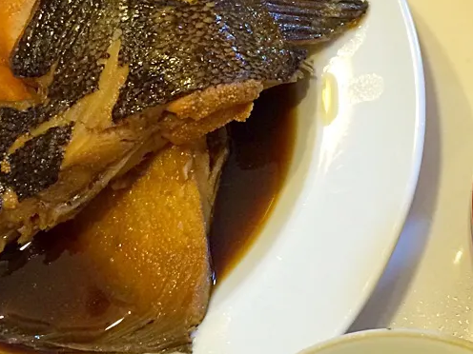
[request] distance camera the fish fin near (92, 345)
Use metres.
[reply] about 0.414 m
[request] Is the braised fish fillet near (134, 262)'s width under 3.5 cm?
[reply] nope
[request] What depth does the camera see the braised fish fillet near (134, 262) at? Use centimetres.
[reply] about 43.4 cm
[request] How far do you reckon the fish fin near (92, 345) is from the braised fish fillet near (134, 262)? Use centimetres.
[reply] about 3.5 cm
